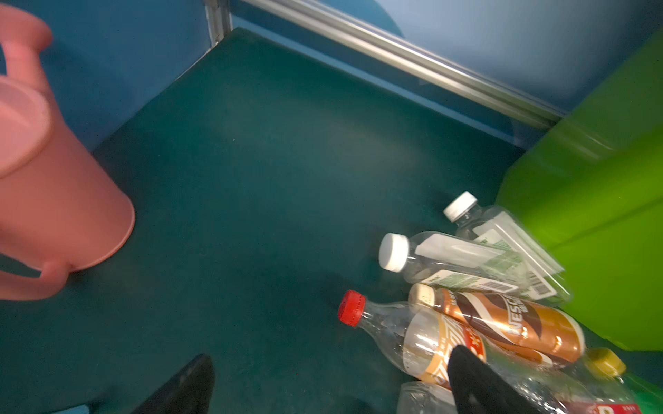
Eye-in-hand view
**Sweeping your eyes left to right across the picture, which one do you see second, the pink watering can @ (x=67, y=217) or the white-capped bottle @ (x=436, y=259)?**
The white-capped bottle.

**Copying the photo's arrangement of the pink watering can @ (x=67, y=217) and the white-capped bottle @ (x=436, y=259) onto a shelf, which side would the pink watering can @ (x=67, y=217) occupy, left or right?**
Left.

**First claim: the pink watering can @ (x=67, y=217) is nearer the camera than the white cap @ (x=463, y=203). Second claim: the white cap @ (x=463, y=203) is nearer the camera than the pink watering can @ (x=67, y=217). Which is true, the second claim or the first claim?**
The first claim.

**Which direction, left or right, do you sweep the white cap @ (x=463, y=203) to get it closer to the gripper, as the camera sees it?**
Left.

